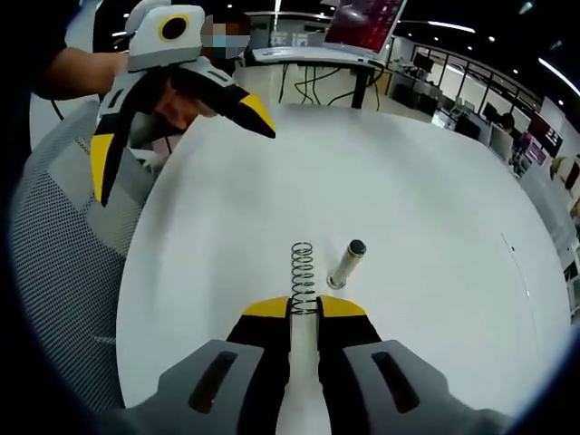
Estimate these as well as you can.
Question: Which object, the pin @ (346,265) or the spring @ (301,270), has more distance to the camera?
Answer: The spring

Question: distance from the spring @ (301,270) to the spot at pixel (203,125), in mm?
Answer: 363 millimetres

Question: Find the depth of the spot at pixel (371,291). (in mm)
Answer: 152 millimetres

